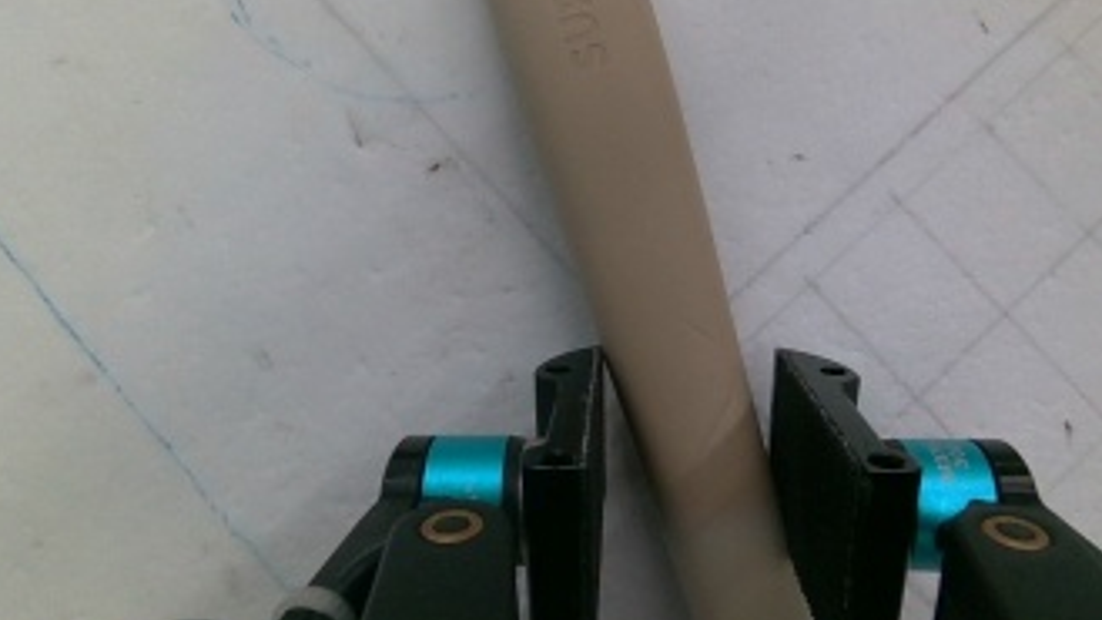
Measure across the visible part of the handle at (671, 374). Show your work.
True size ≈ 1.5 cm
Opposite edges: (621, 389), (741, 355)
Apparent size = √((741 − 621)² + (389 − 355)²) = 125 px
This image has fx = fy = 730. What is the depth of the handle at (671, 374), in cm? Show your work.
Depth = focal length × true size ÷ apparent size = 730 × 1.5 ÷ 125 = 8.8 cm
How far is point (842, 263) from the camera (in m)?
0.11
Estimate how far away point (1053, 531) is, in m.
0.07
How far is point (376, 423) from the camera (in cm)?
11.1
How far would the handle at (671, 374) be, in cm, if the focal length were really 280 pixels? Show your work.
Depth = focal length × true size ÷ apparent size = 280 × 1.5 ÷ 125 = 3.4 cm
